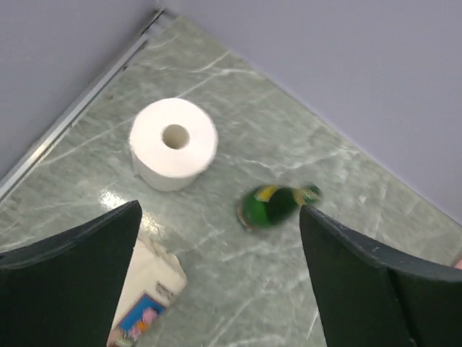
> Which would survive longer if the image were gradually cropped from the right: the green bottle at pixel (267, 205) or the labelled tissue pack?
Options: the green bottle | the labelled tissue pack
the labelled tissue pack
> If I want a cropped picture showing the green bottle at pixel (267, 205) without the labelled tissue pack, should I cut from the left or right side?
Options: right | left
left
